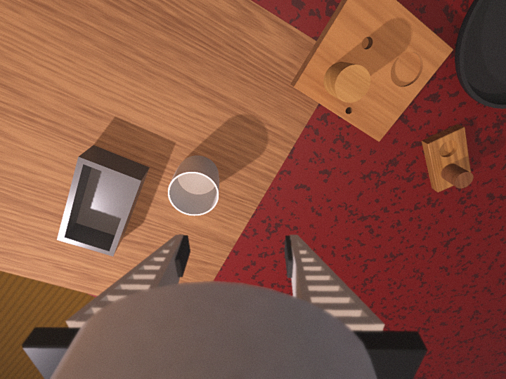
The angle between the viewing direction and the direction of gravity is 28 degrees.
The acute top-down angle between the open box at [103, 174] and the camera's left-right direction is 63 degrees.
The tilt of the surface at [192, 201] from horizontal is 88 degrees.
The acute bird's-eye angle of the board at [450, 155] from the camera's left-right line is 63 degrees.
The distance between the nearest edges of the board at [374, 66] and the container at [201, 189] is 10.1 cm.
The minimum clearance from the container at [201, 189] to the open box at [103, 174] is 2.5 cm.
